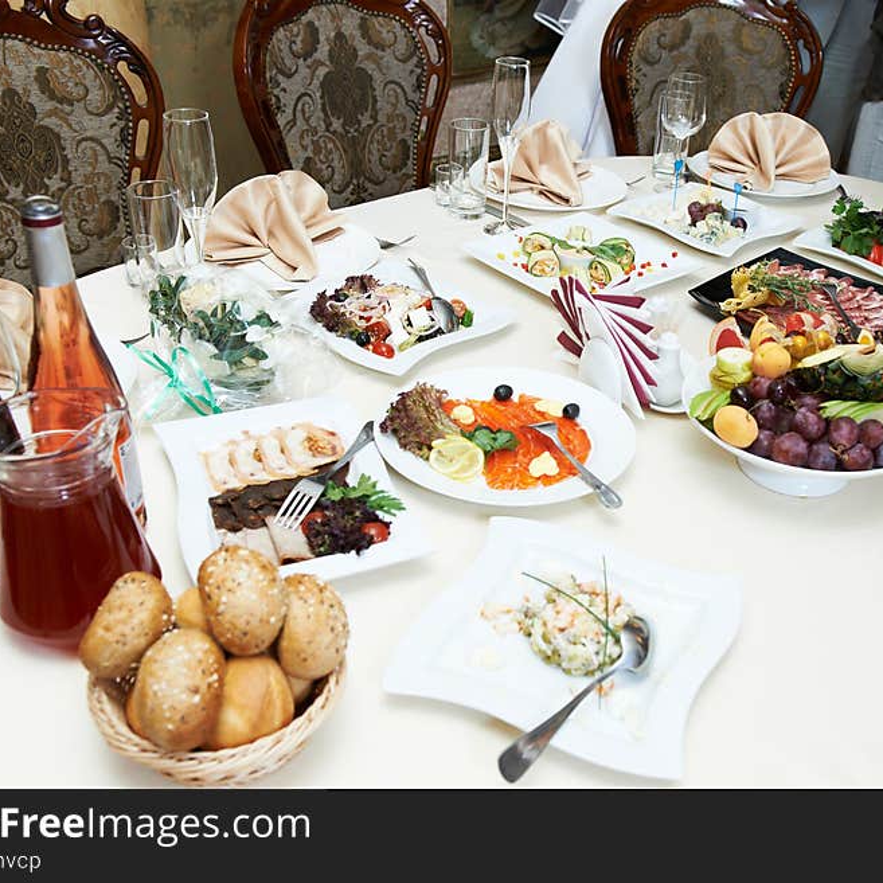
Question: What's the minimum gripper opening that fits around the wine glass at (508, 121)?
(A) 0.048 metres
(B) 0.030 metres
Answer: (A)

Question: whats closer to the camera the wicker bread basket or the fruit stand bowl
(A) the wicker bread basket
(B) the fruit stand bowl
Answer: (A)

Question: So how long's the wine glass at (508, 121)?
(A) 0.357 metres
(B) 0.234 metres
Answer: (B)

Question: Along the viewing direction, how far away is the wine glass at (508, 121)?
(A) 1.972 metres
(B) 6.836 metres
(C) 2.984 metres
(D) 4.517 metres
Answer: (A)

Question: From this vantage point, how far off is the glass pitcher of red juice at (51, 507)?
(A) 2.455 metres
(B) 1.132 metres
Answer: (B)

